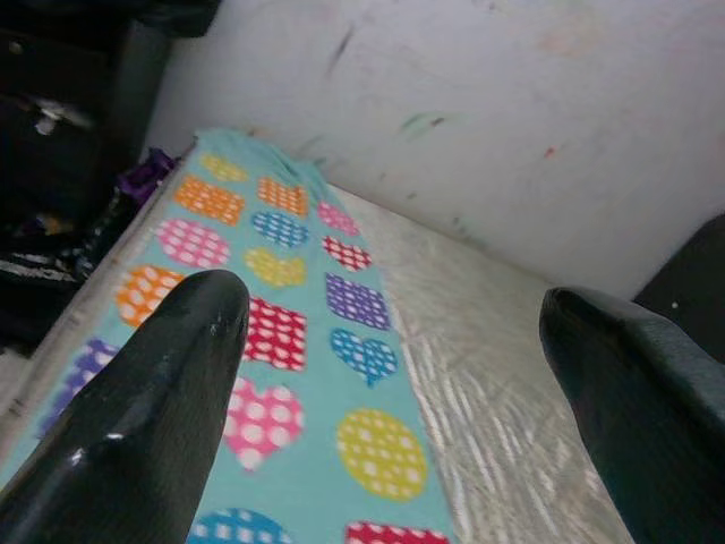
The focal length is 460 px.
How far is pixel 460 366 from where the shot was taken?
34.35 inches

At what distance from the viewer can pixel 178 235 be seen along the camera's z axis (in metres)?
0.760

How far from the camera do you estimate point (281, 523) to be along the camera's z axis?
0.459m

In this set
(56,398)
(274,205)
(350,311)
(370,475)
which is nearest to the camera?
(56,398)

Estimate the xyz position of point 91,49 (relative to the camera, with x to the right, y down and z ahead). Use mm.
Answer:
(-502, -406, 835)

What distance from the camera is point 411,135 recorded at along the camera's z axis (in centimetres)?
135.1

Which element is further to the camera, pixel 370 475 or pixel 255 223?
pixel 255 223

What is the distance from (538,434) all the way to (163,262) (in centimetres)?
69.0

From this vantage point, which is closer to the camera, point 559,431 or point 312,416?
point 312,416

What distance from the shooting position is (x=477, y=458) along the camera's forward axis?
0.682m

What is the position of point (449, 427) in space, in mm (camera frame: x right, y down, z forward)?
(126, 238, 706)

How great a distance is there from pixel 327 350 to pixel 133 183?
0.683m

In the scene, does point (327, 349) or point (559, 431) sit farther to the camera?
point (559, 431)

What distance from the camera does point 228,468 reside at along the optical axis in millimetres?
480

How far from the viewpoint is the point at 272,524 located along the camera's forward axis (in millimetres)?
454

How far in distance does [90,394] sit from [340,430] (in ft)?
1.856

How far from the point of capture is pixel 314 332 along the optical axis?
73.3 centimetres

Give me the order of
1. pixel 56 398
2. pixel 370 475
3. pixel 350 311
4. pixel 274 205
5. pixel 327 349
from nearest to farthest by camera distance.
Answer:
1. pixel 56 398
2. pixel 370 475
3. pixel 327 349
4. pixel 350 311
5. pixel 274 205

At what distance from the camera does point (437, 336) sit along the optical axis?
923 millimetres

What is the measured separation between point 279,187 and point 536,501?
0.821 metres

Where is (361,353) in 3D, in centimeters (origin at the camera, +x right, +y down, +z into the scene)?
(-0.8, 13.1, 75.2)

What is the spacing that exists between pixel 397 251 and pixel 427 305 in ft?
0.719

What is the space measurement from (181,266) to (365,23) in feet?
2.776
